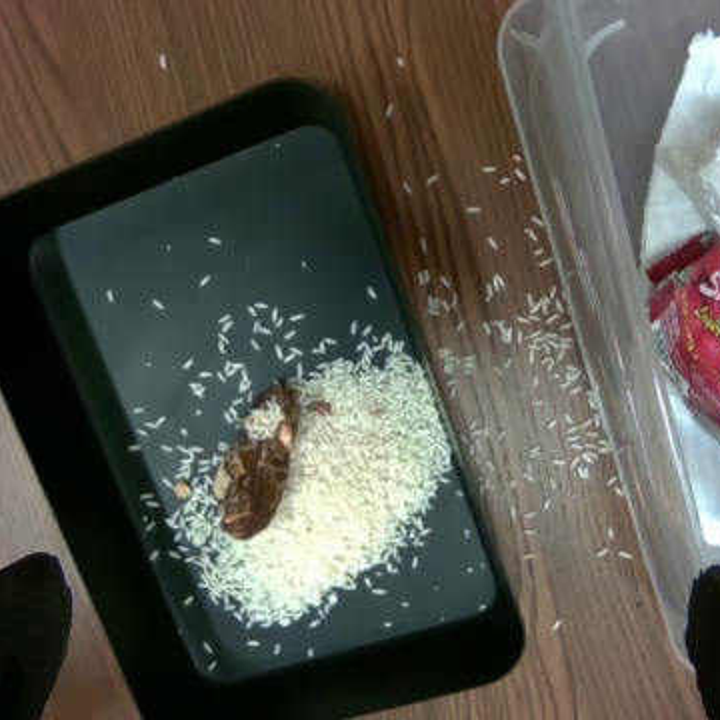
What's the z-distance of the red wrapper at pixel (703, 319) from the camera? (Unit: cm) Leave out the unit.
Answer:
27.1
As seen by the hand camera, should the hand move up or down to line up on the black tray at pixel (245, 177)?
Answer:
up
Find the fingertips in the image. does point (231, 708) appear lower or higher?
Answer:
Lower.
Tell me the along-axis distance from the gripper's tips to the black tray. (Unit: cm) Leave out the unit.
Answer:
23.6
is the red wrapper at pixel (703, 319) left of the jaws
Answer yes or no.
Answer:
No.
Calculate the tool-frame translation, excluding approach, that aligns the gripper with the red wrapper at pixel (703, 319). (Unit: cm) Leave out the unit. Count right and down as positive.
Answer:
[13.4, 3.0]
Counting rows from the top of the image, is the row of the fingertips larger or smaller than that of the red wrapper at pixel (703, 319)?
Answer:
Larger.
